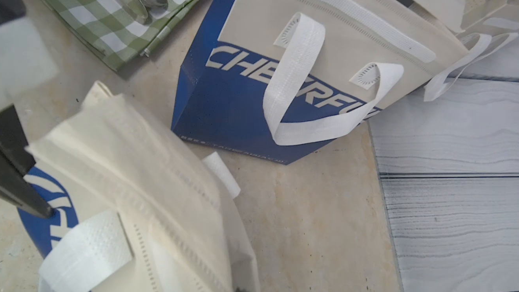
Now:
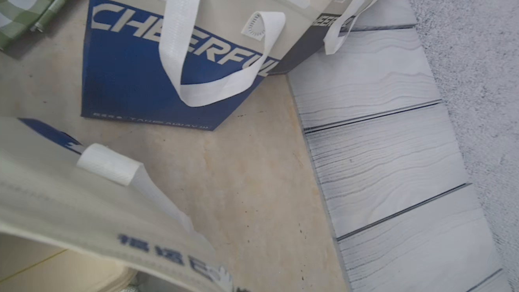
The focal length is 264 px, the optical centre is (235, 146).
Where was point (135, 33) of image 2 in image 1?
[242, 72]
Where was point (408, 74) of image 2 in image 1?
out of view
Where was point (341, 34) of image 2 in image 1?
[445, 82]
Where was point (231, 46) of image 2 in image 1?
[334, 92]
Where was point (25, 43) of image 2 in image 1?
[133, 66]
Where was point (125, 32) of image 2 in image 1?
[234, 70]
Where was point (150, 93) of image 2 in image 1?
[238, 125]
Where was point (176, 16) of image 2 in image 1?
[292, 64]
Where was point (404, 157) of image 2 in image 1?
[511, 231]
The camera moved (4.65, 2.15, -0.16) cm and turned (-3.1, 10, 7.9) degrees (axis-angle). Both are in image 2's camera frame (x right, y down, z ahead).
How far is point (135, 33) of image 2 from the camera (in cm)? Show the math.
Match in image 1: (242, 72)
Lens distortion: small, but non-square pixels can throw off triangulation
Depth ≈ 24.2 cm
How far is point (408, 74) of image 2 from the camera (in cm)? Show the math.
Match in image 1: out of view, so can't triangulate
Depth ≈ 42.0 cm
